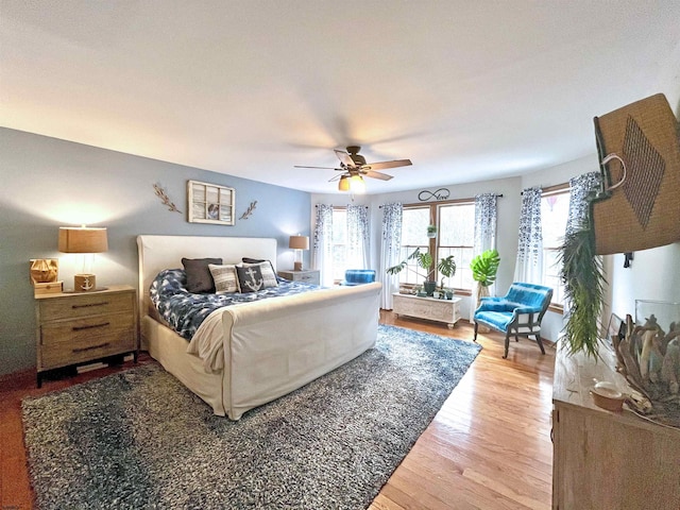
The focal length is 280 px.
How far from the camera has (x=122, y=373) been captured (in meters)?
2.81

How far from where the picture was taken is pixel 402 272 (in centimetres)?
579

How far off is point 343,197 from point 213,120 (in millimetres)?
3735

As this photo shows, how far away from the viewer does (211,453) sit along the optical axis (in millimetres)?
1766

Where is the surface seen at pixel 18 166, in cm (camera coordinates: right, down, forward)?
(-319, -88, 273)

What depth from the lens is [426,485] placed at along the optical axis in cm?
158

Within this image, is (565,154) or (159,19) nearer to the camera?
(159,19)

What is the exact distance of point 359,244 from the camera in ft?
19.4

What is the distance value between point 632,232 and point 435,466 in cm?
165

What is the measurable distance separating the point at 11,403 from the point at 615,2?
4666mm

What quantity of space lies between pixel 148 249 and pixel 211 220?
1.00 m

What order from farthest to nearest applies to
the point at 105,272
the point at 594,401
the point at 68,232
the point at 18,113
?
1. the point at 105,272
2. the point at 68,232
3. the point at 18,113
4. the point at 594,401

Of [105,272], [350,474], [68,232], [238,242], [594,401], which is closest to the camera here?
[594,401]

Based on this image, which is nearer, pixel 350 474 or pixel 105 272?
pixel 350 474

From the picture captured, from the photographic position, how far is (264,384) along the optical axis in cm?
229

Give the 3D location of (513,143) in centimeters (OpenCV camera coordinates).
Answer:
(186, -119, 294)

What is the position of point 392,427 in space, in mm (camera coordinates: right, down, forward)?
(393, 1292, 2059)

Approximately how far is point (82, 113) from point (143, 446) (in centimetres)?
264

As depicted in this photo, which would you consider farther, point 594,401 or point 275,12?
point 275,12

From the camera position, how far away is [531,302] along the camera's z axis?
3.66 m

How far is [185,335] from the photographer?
97.3 inches

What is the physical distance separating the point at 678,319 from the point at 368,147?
2.64 meters

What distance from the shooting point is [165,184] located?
374 cm
